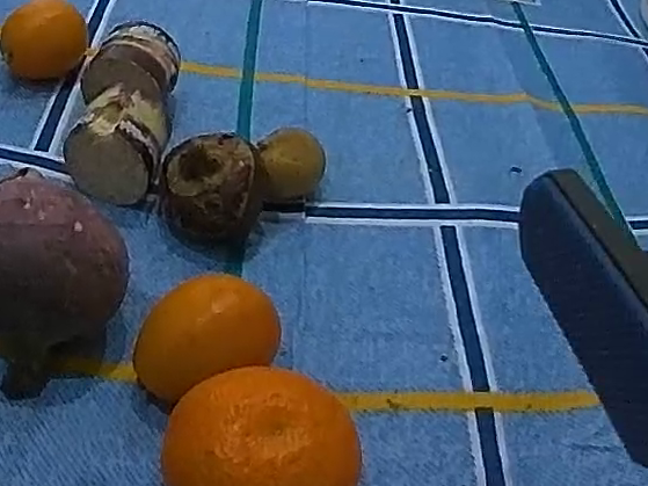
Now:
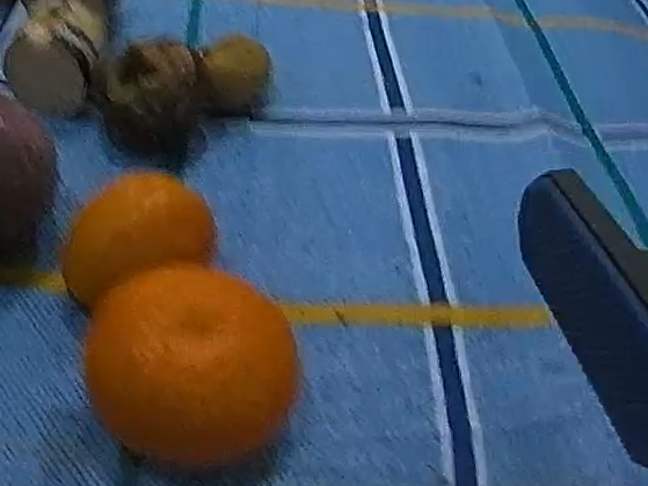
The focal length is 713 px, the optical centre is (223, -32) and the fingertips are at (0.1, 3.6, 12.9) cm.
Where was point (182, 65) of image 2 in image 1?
[242, 160]
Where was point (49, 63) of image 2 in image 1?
[111, 155]
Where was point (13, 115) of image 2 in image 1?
[88, 218]
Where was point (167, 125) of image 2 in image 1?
[229, 223]
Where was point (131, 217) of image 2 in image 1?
[201, 317]
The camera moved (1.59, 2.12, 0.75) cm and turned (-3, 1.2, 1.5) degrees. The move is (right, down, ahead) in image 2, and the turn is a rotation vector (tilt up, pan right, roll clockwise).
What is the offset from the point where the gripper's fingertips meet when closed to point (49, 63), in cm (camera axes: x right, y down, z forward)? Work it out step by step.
Match in image 1: (111, 155)
Lens distortion: too large to triangulate
Estimated depth ~ 22.7 cm
Right of the camera ~ -5.7 cm
Down from the camera ~ 3.1 cm
Offset = (right, down, depth) - fingertips = (-5.7, 3.1, 22.7) - (0.1, 3.6, 12.9) = (-5.8, -0.5, 9.8) cm
If I closed now, would that point be between the fingertips? no
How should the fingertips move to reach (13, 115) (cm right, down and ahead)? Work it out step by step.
Match in image 1: (88, 218)
Lens distortion: noticeable, but triangulation still works here
Without the rotation = (88, 218) rotated by (3, -1.2, -1.5) degrees = (81, 181)
Parallax in x = 81 - 13 = 68 px
Pixels from centre = 81 - 223 = -142 px
Depth = (focal length * move right - pixels from centre * move ahead) / parallax = (713 * 1.59 - (-142) * 0.75) / 68 = (1133.67 - (-106.5)) / 68 = 1240.17 / 68 = 18.2 cm
Right of the camera ~ -5.6 cm
Down from the camera ~ 3.9 cm
Offset = (right, down, depth) - fingertips = (-5.6, 3.9, 18.2) - (0.1, 3.6, 12.9) = (-5.7, 0.3, 5.3) cm
If I closed now, would that point be between the fingertips? no
